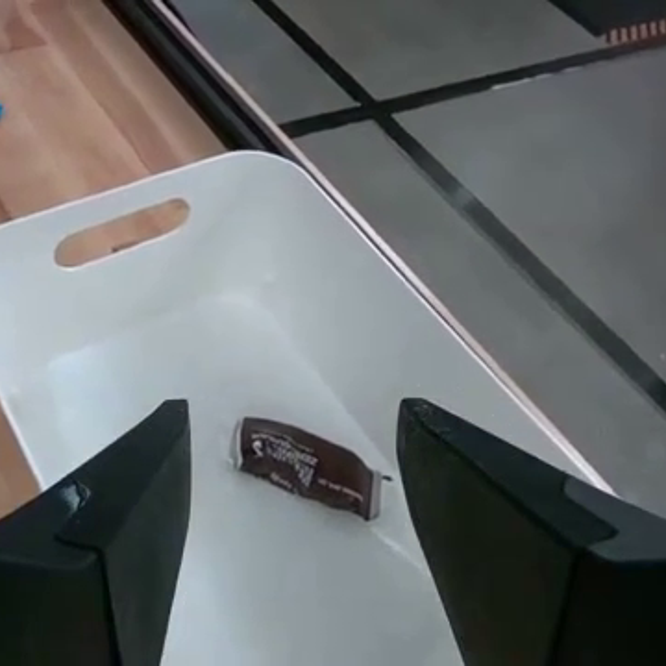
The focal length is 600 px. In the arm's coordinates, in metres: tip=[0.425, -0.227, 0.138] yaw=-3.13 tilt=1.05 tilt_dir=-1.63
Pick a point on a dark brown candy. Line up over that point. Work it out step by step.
Dark brown candy: at (306, 461)
Where the gripper would land: (239, 617)
Error right in the image ~ 0.023 m
Error up in the image ~ 0.052 m
Image right, in the arm's axes = (cos(yaw), sin(yaw)) = (cos(-3.13), sin(-3.13)) = (-1.000, -0.012)
Image up, in the arm's axes = (-sin(yaw), cos(yaw)) = (0.012, -1.000)
Move = error right * image right + error up * image up = 0.023 * (-1.000, -0.012) + 0.052 * (0.012, -1.000) = (-0.022, -0.052) m
New position = tip + move = (0.425, -0.227) + (-0.022, -0.052) = (0.403, -0.279) m
Distance to move = sqrt((-0.022)**2 + (-0.052)**2) = 0.056 m
Lined up to begin with (within 0.02 m)? 0.056 >= 0.02, so no
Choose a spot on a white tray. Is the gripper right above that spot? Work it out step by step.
White tray: at (34, 259)
Where the gripper would land: (239, 617)
Error right in the image ~ -0.083 m
Error up in the image ~ 0.099 m
Image right, in the arm's axes = (cos(yaw), sin(yaw)) = (cos(-3.13), sin(-3.13)) = (-1.000, -0.012)
Image up, in the arm's axes = (-sin(yaw), cos(yaw)) = (0.012, -1.000)
Move = error right * image right + error up * image up = -0.083 * (-1.000, -0.012) + 0.099 * (0.012, -1.000) = (0.084, -0.098) m
New position = tip + move = (0.425, -0.227) + (0.084, -0.098) = (0.509, -0.325) m
Distance to move = sqrt(0.084**2 + (-0.098)**2) = 0.129 m
Lined up (within 0.02 m)? 0.129 >= 0.02, so no
